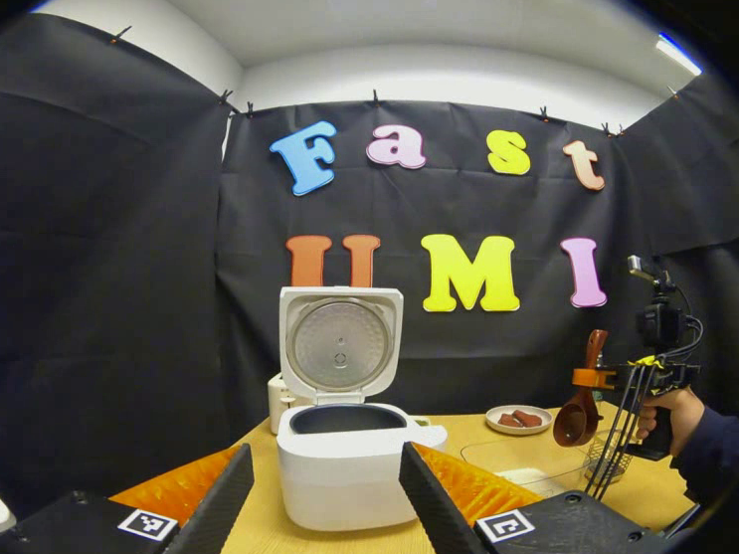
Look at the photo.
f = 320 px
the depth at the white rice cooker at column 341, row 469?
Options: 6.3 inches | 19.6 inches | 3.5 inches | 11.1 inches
11.1 inches
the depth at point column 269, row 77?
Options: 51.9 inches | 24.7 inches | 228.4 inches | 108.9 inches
51.9 inches
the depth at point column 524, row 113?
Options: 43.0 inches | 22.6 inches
43.0 inches
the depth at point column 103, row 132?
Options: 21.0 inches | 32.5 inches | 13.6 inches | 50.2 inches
21.0 inches
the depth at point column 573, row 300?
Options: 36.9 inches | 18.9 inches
36.9 inches
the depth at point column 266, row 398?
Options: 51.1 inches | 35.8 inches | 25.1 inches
35.8 inches
